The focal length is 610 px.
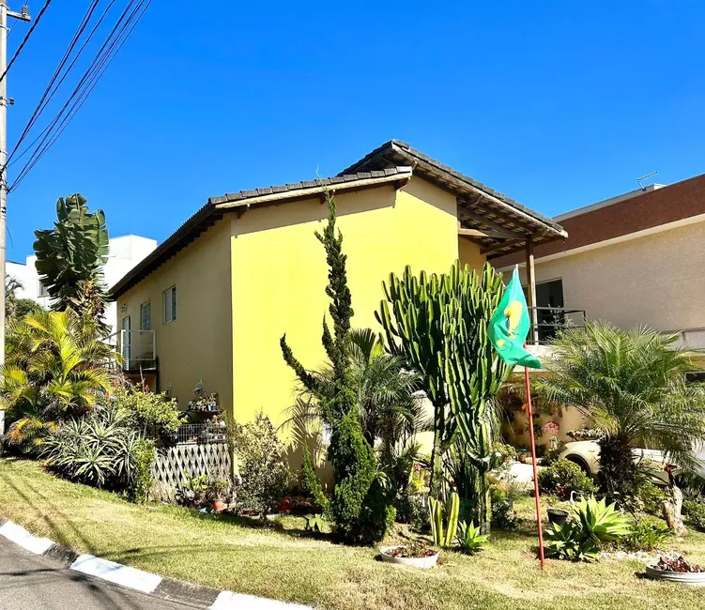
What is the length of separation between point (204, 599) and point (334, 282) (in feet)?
14.2

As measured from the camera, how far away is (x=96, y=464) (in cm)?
1072

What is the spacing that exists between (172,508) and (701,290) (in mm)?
14432

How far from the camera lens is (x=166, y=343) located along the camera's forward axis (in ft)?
54.9

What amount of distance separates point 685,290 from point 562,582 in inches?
500

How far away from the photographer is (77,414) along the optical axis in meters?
12.1

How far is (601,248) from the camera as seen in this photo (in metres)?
19.3

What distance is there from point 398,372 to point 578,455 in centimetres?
598

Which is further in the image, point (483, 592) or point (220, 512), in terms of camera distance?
point (220, 512)

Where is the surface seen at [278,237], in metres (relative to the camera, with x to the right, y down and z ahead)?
(-1.54, -1.40, 12.71)

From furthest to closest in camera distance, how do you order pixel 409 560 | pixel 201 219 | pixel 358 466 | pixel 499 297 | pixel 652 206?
pixel 652 206 → pixel 201 219 → pixel 499 297 → pixel 358 466 → pixel 409 560

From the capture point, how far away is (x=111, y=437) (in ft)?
36.4

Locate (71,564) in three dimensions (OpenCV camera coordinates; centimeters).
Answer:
(-308, 285, 671)

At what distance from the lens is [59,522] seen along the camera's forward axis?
8.04 metres

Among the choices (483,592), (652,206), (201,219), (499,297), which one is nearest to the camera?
(483,592)

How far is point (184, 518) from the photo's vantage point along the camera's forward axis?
923 centimetres

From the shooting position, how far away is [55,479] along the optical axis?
35.3ft

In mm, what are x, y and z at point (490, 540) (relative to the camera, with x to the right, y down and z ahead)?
(2058, 3507, 9109)

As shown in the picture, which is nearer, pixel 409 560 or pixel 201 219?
pixel 409 560

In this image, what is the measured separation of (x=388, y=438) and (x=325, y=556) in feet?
11.9

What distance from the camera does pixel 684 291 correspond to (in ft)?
55.4

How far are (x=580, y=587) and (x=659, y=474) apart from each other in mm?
6489

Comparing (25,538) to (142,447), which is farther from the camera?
(142,447)
